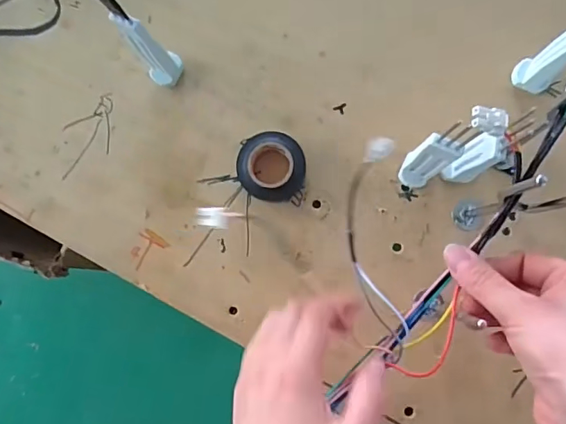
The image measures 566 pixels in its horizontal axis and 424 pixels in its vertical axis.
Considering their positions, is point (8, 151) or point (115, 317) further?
point (115, 317)

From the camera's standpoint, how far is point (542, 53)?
387 millimetres

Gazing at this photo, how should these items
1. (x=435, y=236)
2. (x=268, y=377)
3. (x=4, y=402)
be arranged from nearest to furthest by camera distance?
(x=268, y=377) → (x=435, y=236) → (x=4, y=402)

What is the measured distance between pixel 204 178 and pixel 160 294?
10.6 cm

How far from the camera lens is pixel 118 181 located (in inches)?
16.75

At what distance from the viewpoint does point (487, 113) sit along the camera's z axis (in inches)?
11.19

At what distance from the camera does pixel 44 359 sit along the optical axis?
117.5 cm

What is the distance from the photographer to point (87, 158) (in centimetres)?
42.8

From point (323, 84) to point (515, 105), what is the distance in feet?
0.524

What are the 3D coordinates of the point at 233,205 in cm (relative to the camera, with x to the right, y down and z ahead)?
(-4.2, -0.6, 41.0)

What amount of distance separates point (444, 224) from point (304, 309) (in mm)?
151

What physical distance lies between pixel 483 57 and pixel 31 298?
3.742ft

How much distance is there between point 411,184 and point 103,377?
3.489 feet

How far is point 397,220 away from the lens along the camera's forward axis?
404mm

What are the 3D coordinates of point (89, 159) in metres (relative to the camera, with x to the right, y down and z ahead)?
(-0.170, -0.046, 0.429)

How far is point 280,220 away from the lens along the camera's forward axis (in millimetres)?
410

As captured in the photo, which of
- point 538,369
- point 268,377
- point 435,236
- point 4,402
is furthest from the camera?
point 4,402

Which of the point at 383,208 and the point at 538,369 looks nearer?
the point at 538,369

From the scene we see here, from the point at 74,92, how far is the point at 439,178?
1.058ft

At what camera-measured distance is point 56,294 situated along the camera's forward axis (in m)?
1.177

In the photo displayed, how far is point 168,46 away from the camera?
17.07 inches

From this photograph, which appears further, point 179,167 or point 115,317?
point 115,317

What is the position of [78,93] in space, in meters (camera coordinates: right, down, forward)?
(-0.180, -0.104, 0.429)
